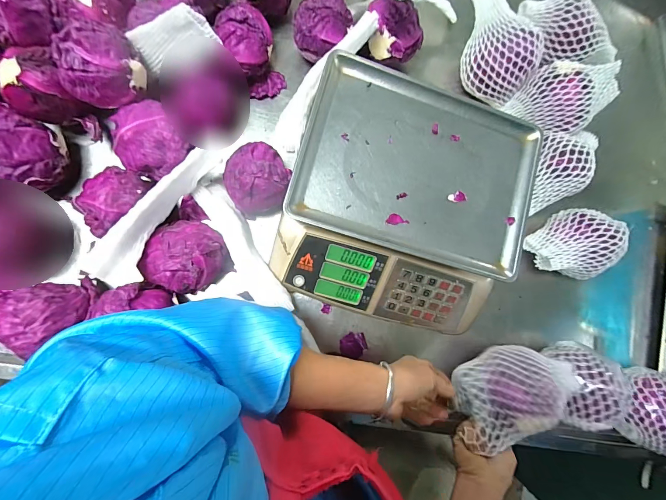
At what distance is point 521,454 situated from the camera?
75.5 centimetres

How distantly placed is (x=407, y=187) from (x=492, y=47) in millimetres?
288

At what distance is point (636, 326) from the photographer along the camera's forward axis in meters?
0.621

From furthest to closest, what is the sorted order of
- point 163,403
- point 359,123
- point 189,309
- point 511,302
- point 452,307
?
1. point 511,302
2. point 452,307
3. point 359,123
4. point 189,309
5. point 163,403

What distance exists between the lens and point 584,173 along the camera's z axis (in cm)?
49.3

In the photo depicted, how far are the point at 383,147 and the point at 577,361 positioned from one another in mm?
438

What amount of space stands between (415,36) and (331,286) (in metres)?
0.419

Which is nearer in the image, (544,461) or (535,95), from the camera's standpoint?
(535,95)

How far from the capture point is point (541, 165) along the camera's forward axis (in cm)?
49.9

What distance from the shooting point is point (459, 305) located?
0.499 m

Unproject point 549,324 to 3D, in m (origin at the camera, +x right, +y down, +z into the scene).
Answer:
(0.431, 0.147, 0.631)

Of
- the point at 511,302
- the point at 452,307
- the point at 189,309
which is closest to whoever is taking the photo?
the point at 189,309

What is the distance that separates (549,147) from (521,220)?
14.4cm

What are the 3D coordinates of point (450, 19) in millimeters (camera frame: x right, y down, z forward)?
(210, -412, 567)

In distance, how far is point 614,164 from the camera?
0.682 meters

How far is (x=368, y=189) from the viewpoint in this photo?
439 mm

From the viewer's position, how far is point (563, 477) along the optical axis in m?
0.666

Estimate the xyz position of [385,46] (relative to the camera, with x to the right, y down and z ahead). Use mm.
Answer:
(82, -321, 500)

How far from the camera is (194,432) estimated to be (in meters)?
0.159

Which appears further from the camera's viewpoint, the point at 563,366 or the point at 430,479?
the point at 430,479

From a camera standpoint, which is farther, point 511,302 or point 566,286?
point 566,286

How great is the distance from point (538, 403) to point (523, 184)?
0.306 metres

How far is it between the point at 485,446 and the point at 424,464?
0.348m
